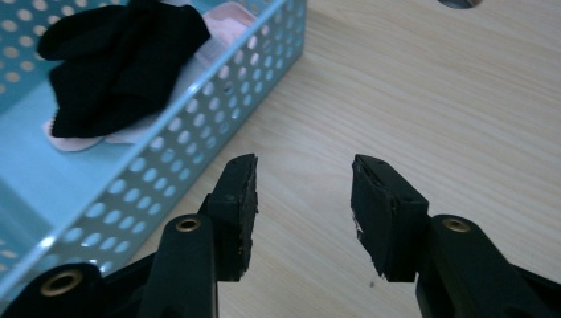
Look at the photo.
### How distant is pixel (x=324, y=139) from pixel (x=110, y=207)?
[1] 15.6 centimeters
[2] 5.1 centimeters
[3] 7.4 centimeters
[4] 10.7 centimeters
[1]

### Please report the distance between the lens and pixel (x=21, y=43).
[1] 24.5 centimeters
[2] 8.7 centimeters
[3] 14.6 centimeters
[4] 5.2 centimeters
[1]

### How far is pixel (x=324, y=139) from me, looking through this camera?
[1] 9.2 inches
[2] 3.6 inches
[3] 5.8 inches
[1]

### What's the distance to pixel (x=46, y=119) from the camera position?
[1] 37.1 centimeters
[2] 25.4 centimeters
[2]

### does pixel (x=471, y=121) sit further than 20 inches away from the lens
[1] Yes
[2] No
[2]

